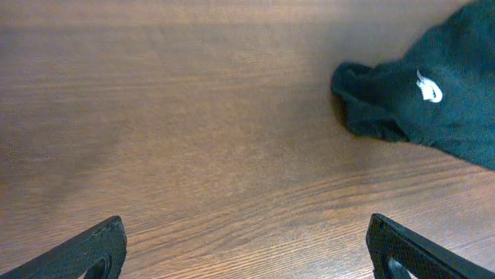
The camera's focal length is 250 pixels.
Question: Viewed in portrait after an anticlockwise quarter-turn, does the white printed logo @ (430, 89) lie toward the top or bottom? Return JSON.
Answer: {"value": "top"}

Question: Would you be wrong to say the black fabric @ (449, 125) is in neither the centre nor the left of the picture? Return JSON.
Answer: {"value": "no"}

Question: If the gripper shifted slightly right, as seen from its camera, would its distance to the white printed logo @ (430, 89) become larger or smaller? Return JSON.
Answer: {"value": "smaller"}

